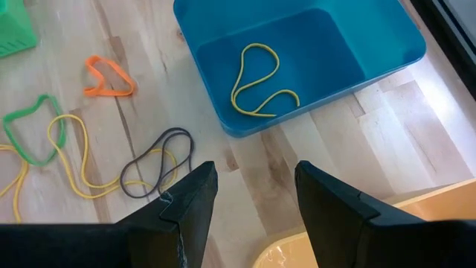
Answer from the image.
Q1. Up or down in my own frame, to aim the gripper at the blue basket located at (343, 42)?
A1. up

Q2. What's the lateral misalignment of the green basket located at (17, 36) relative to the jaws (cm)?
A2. 21 cm left

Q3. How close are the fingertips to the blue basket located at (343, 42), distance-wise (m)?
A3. 0.23 m

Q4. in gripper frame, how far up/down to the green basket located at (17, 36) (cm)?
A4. 6 cm up

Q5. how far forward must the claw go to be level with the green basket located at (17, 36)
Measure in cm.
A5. 14 cm

